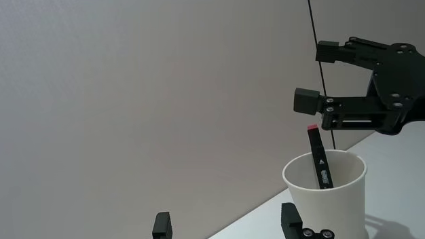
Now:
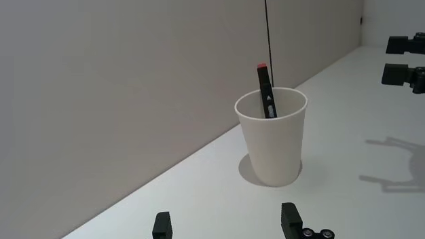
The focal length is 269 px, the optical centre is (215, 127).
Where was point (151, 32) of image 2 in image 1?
[201, 99]
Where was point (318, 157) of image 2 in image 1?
[390, 230]
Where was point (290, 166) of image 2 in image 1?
out of view
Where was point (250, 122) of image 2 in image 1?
[300, 191]
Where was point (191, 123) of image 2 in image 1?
[243, 184]
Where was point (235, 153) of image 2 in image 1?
hidden
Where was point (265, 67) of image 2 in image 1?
[316, 129]
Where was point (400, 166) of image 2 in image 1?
out of view
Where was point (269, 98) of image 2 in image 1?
[322, 162]
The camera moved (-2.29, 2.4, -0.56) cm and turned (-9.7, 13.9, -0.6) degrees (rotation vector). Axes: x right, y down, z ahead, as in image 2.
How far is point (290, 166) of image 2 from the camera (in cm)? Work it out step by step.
Match in image 1: out of view, so can't triangulate
Depth by eye ≈ 34.2 cm
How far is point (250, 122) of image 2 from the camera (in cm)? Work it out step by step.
Match in image 1: (300, 191)
Lens distortion: small
Without the rotation = (300, 191) rotated by (9.7, -13.9, 0.6) degrees = (230, 143)
Parallax in y = 143 - 122 = 21 px
Pixels from centre = 143 - 127 = 16 px
Depth = (focal length * move down - pixels from centre * move ahead) / parallax = (269 * 2.4 - 16 * (-0.56)) / 21 = (645.6 - (-8.96)) / 21 = 654.56 / 21 = 31.2 cm
